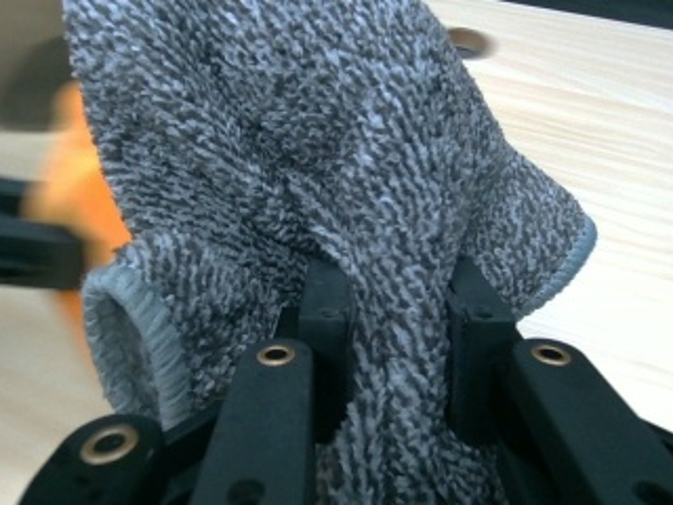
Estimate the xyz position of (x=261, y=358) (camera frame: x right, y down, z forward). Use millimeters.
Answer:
(-11, 16, 69)

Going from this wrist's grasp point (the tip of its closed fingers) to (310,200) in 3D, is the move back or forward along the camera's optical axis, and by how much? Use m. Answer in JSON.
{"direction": "back", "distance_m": 0.025}

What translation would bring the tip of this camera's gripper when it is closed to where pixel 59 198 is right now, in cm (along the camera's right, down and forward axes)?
(-9.9, -2.4, 3.4)

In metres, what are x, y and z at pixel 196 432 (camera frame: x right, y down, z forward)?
(-0.020, 0.025, 0.065)

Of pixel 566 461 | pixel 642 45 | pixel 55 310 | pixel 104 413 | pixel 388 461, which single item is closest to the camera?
pixel 566 461

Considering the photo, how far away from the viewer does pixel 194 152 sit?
0.08m

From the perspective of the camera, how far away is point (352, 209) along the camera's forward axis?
0.09m

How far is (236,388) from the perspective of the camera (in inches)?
2.44

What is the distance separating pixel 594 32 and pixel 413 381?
16.74 inches

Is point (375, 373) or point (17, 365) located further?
point (17, 365)

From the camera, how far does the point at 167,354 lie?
84 mm

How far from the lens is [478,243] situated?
0.342 ft

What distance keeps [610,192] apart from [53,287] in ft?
0.96

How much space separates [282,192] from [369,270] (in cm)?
2.2

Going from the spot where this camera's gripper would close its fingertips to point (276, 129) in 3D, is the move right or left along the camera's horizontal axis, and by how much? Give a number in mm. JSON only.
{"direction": "left", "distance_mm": 22}

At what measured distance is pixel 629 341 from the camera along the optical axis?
0.715 feet

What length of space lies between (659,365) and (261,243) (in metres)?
0.21

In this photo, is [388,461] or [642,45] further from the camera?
[642,45]

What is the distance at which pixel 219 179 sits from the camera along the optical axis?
85 mm

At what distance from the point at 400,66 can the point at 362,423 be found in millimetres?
64

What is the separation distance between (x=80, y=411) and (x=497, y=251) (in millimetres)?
195

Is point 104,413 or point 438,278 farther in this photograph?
point 104,413

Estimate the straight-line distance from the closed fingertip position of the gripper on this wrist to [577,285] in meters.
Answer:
0.17

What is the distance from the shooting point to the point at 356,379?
79mm

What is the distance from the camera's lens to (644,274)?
0.24 meters

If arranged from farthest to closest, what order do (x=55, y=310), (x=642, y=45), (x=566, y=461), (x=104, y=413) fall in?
(x=642, y=45), (x=55, y=310), (x=104, y=413), (x=566, y=461)

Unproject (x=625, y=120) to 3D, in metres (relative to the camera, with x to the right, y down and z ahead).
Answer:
(0.203, -0.092, 0.314)
